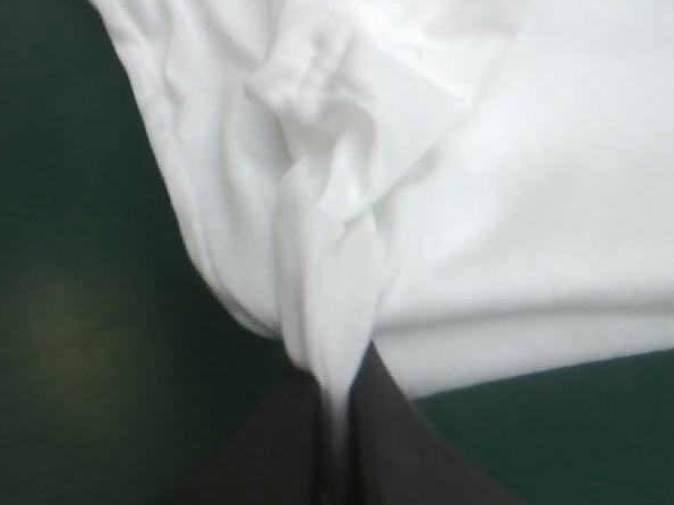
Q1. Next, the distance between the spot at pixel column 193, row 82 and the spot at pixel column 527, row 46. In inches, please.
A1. 4.3

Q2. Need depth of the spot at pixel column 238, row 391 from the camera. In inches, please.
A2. 8.0

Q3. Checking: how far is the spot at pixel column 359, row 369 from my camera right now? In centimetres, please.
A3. 10.0

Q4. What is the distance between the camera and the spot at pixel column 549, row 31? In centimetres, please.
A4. 18.4

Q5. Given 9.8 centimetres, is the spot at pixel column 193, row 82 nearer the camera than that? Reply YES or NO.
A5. NO.

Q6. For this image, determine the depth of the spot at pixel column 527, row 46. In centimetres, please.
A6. 18.2

